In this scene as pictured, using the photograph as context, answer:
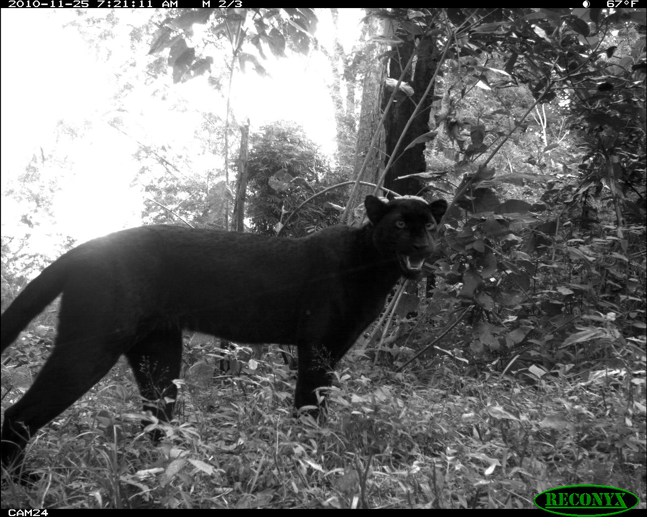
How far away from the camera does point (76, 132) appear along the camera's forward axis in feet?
13.9

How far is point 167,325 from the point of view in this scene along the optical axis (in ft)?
10.9

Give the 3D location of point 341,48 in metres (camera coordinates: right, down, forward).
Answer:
(0.62, -7.12, 17.59)

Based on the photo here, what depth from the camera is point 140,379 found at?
3436 millimetres

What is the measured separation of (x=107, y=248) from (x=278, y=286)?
1143 millimetres

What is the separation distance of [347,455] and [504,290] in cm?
286

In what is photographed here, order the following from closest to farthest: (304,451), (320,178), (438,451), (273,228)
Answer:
(304,451) → (438,451) → (273,228) → (320,178)

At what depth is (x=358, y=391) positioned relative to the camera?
3.33 m

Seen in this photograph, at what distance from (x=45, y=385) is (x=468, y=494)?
214cm

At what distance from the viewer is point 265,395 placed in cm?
341

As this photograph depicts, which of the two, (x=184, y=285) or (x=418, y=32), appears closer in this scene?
(x=184, y=285)

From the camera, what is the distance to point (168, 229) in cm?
335

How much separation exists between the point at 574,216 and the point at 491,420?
3.28m

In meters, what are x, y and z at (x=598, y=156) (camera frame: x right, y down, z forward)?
(2.71, -1.01, 5.13)

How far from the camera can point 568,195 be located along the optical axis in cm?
572

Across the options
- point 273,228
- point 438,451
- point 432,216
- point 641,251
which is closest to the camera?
point 438,451

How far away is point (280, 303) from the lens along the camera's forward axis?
361 centimetres

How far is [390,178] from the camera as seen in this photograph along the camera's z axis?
597cm

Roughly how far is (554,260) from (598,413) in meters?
2.54

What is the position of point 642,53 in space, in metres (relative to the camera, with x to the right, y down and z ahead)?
(2.54, -1.64, 4.15)

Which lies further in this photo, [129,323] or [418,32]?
[418,32]

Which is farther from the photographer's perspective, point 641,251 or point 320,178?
point 320,178

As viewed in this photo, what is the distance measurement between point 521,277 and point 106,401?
3661 millimetres
